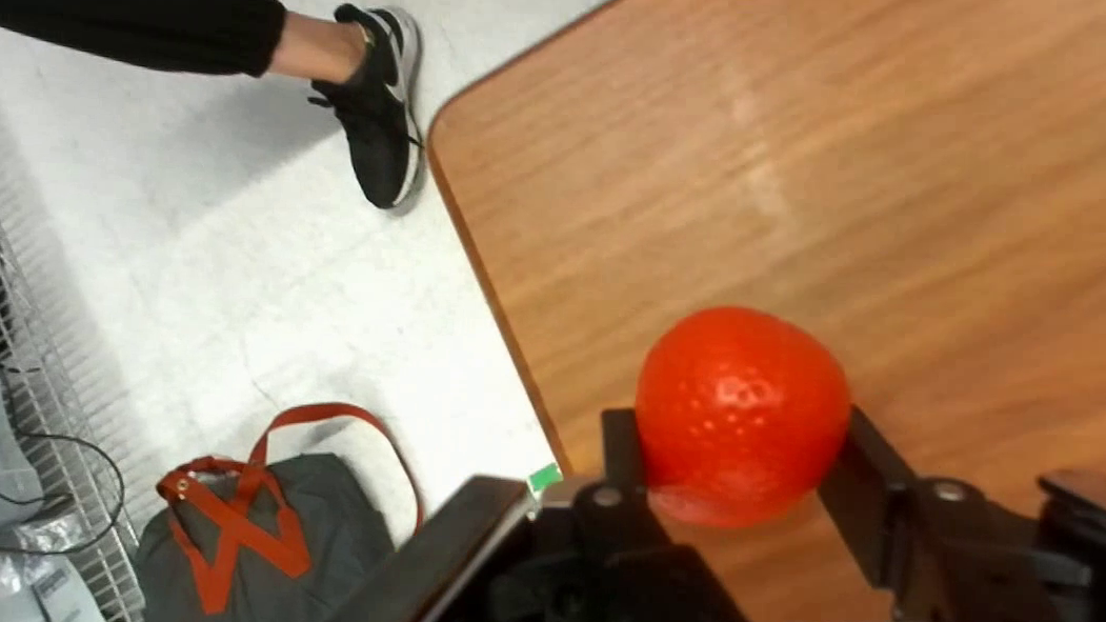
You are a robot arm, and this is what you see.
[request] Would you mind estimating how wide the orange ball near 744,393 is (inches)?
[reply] 1.6 in
